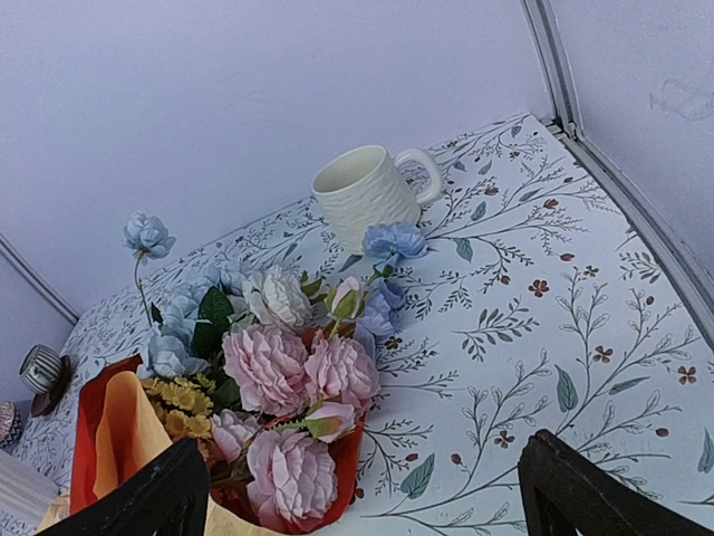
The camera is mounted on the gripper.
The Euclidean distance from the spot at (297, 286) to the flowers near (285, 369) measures 0.08 meters.
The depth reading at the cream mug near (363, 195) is 0.36 meters.
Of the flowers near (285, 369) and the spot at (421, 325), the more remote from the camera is the spot at (421, 325).
